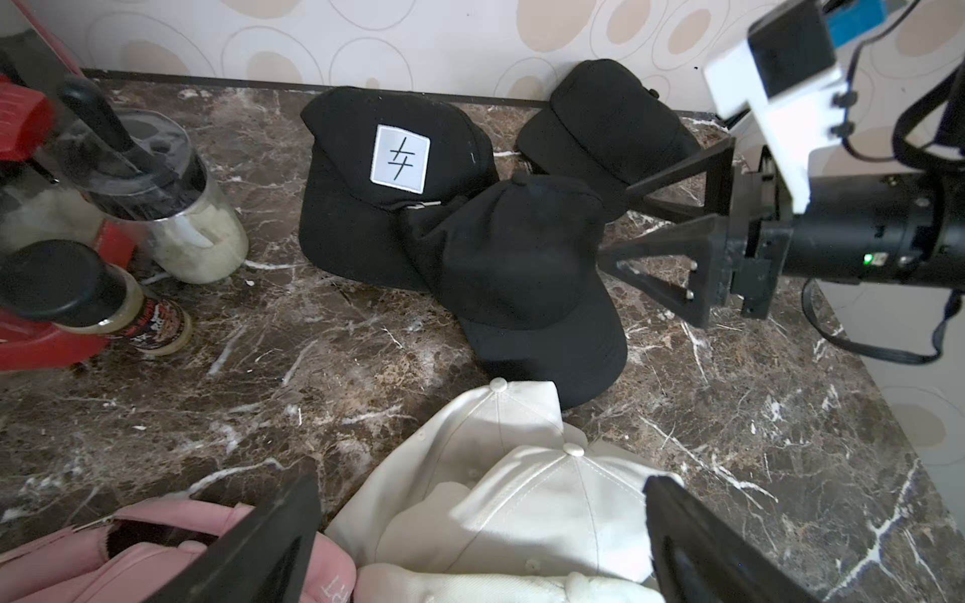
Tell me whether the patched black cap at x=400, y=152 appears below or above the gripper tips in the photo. Above
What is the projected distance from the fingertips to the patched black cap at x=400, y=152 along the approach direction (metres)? 0.275 m
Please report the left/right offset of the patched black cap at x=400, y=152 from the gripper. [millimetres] Left 72 mm
